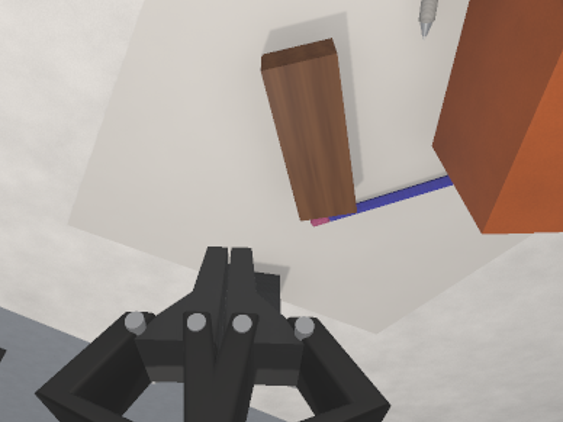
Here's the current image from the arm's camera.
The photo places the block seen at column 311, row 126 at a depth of 7.8 inches.
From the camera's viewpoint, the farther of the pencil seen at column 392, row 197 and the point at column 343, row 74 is the pencil seen at column 392, row 197.
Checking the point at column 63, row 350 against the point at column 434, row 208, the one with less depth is the point at column 434, row 208.
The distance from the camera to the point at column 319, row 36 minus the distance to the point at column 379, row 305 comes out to -6.8 inches.
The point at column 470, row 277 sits 13.2 inches from the camera.
